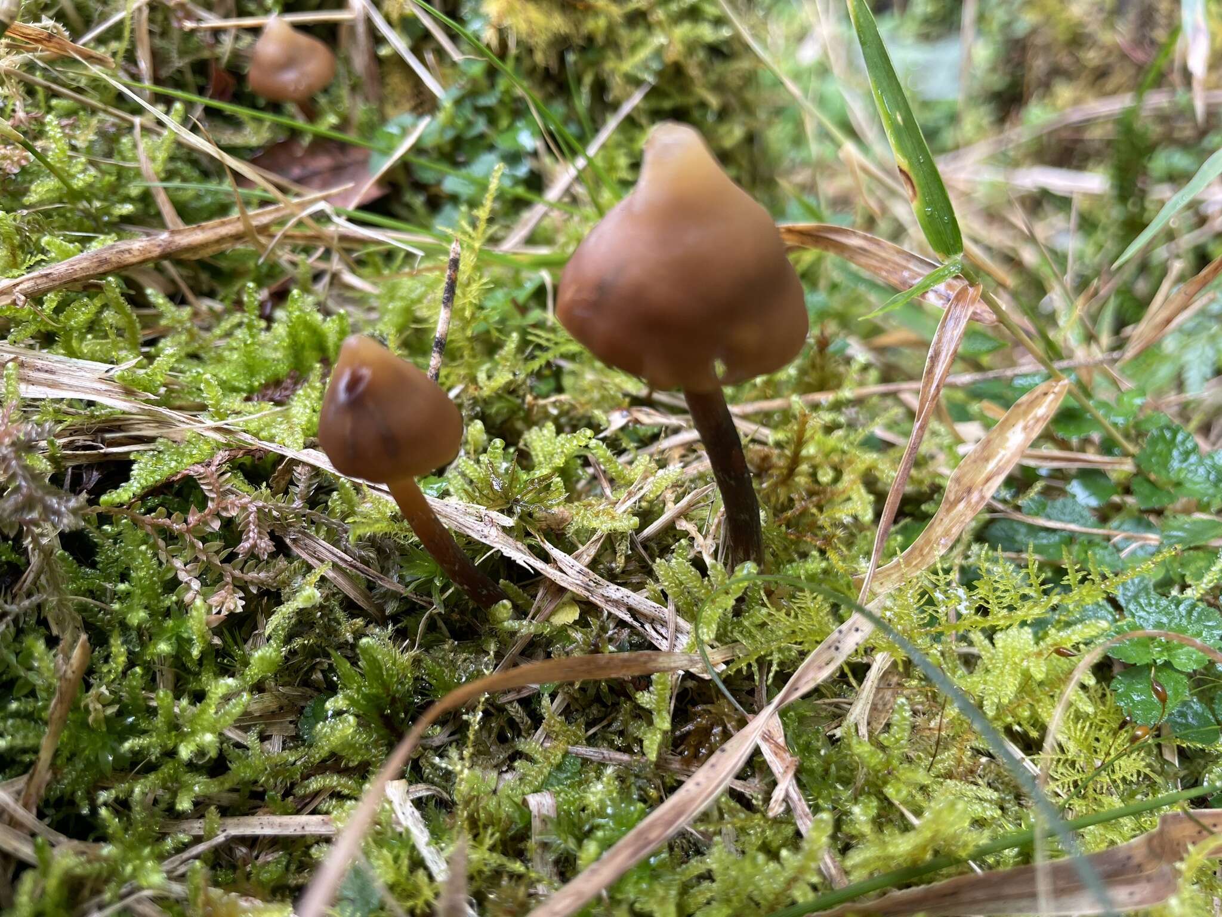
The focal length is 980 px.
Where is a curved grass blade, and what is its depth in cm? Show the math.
Position in the image: (974, 482)
Edges: (883, 592), (1062, 379)
Span in the image = sqrt((1062 - 883)^2 + (592 - 379)^2) = 278 px
True span: about 3.2 cm
Depth = focal length * true span / span in the image = 980 * 3.2 / 278 = 11.3 cm
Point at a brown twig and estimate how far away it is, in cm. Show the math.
Position in the image: (56, 722)
Edges: (27, 811), (83, 634)
Span in the image = sqrt((83 - 27)^2 + (811 - 634)^2) = 186 px
True span: about 1.8 cm
Depth = focal length * true span / span in the image = 980 * 1.8 / 186 = 9.5 cm
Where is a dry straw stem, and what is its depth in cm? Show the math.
Position in the image: (909, 459)
Edges: (851, 719), (957, 290)
Span in the image = sqrt((957 - 851)^2 + (719 - 290)^2) = 442 px
True span: about 5.1 cm
Depth = focal length * true span / span in the image = 980 * 5.1 / 442 = 11.3 cm
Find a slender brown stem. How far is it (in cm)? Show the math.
Position in the image: (728, 474)
Edges: (705, 391), (756, 563)
Span in the image = sqrt((756 - 705)^2 + (563 - 391)^2) = 179 px
True span: about 2.0 cm
Depth = focal length * true span / span in the image = 980 * 2.0 / 179 = 10.9 cm
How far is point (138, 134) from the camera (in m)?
0.14
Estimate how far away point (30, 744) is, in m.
0.10
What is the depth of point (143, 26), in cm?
15.0
